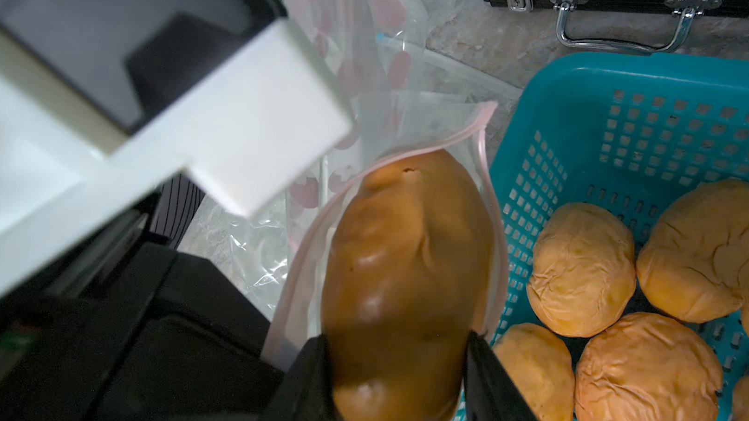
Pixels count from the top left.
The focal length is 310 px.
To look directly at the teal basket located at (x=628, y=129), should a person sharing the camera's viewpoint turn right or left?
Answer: right
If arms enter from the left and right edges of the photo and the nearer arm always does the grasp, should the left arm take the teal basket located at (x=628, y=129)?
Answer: no
